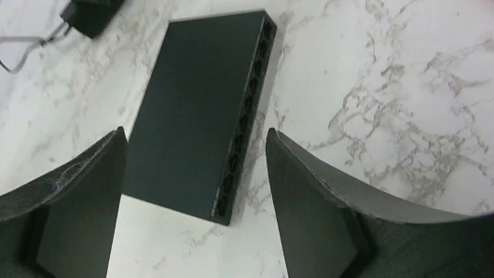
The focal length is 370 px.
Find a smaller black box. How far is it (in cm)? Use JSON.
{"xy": [192, 130], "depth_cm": 26.8}
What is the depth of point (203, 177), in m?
0.245
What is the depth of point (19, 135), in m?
0.466
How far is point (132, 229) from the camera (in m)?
0.293
